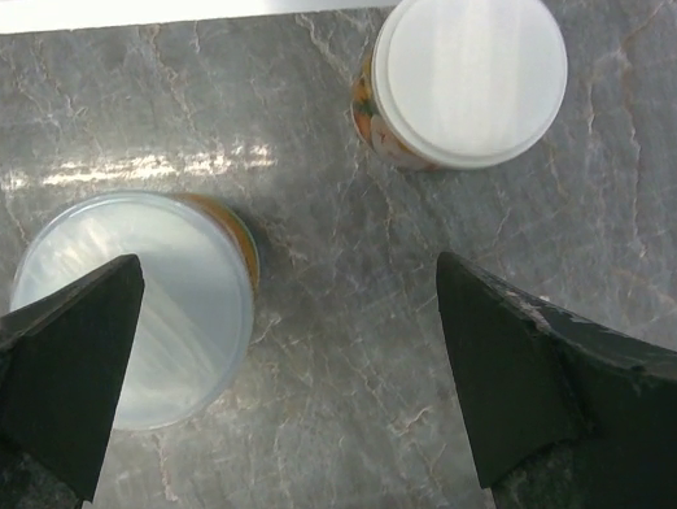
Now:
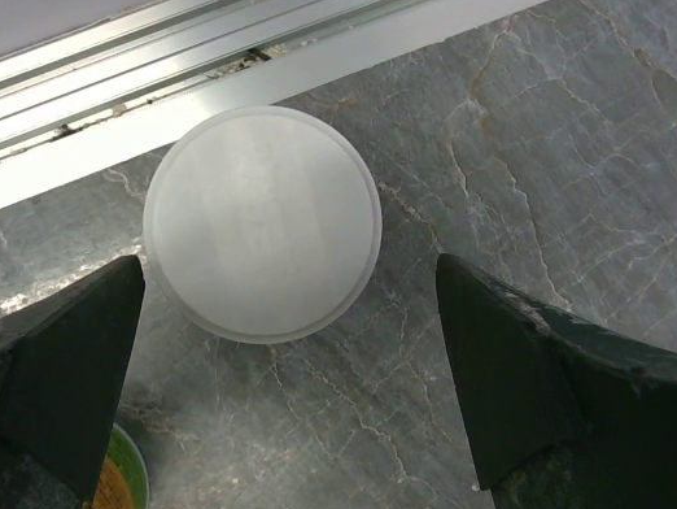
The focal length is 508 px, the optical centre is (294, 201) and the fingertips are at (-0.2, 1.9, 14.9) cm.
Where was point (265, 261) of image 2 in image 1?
[468, 97]
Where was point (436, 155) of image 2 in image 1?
[576, 90]
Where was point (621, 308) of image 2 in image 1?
out of view
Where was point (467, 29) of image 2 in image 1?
out of view
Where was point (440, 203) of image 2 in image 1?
[566, 131]
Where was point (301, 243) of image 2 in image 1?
[500, 94]
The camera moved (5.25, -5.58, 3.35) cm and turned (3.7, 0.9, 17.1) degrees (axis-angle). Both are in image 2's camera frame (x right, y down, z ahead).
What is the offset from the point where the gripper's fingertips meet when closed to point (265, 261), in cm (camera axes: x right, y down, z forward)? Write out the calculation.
Match in image 1: (468, 97)
Lens distortion: small
Corrected for the turn = (468, 97) rotated by (-3.7, -0.9, -17.1) degrees = (424, 86)
Shift in y = 86 - 261 = -175 px
Pixels from centre = 86 - 201 = -115 px
Depth = (focal length * move down - pixels from centre * move ahead) / shift = (508 * (-5.58) - (-115) * 3.35) / (-175) = (-2834.64 - (-385.25)) / (-175) = -2449.39 / (-175) = 14.0 cm
Right of the camera = (x - centre x) * depth / focal length = (265 - 294) * 14.0 / 508 = -0.8 cm
Down from the camera = (y - centre y) * depth / focal length = (261 - 201) * 14.0 / 508 = 1.7 cm
From the fingertips = (right, down, depth) - fingertips = (-0.8, 1.7, 14.0) - (-0.2, 1.9, 14.9) = (-0.6, -0.2, -0.9) cm
Between the fingers? yes
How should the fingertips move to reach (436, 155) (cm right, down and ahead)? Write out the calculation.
Match in image 1: (576, 90)
Lens distortion: small
Corrected for the turn = (576, 90) rotated by (-3.7, -0.9, -17.1) degrees = (522, 50)
Shift in y = 50 - 155 = -105 px
Pixels from centre = 50 - 201 = -151 px
Depth = (focal length * move down - pixels from centre * move ahead) / shift = (508 * (-5.58) - (-151) * 3.35) / (-105) = (-2834.64 - (-505.85)) / (-105) = -2328.79 / (-105) = 22.2 cm
Right of the camera = (x - centre x) * depth / focal length = (436 - 294) * 22.2 / 508 = 6.2 cm
Down from the camera = (y - centre y) * depth / focal length = (155 - 201) * 22.2 / 508 = -2.0 cm
From the fingertips = (right, down, depth) - fingertips = (6.2, -2.0, 22.2) - (-0.2, 1.9, 14.9) = (6.4, -3.9, 7.3) cm
Between the fingers? no
